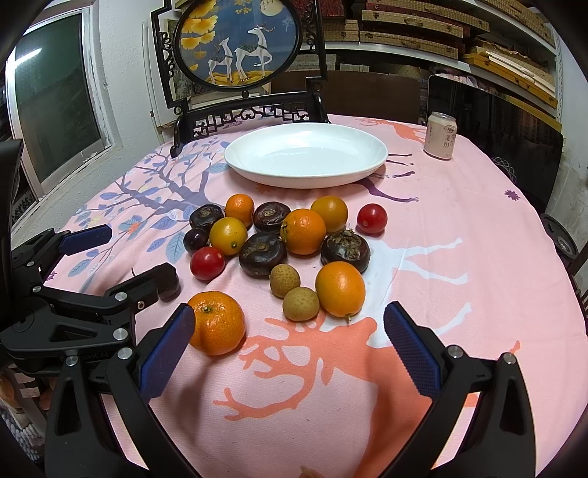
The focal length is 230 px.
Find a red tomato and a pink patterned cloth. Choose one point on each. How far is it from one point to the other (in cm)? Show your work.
Red tomato: pixel (372, 218), depth ≈ 20.6 cm
Pink patterned cloth: pixel (321, 397), depth ≈ 11.2 cm
Difference across the image ≈ 13.1 cm
Depth difference = 20.6 - 11.2 = 9.4 cm
Total distance = √(difference across the image² + depth difference²) = √(13.1² + 9.4²) = 16.1 cm
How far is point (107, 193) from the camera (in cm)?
36.2
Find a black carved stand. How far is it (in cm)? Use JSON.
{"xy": [294, 107], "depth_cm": 49.6}
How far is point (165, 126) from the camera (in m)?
1.20
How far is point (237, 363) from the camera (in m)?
0.13
